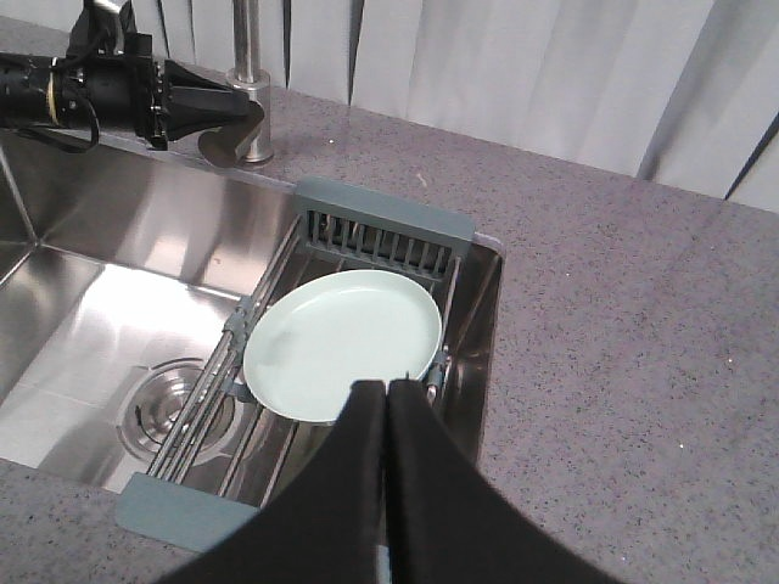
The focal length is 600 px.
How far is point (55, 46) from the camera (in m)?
0.749
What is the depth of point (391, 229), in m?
0.625
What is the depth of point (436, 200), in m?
0.650
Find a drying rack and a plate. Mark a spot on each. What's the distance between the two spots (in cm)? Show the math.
Drying rack: pixel (345, 228), depth ≈ 64.2 cm
Plate: pixel (347, 327), depth ≈ 57.8 cm
Difference in the image plane ≈ 10.1 cm
Depth difference = 64.2 − 57.8 = 6.4 cm
Straight-line distance = √(difference in the image plane² + depth difference²) = √(10.1² + 6.4²) = 12.0 cm
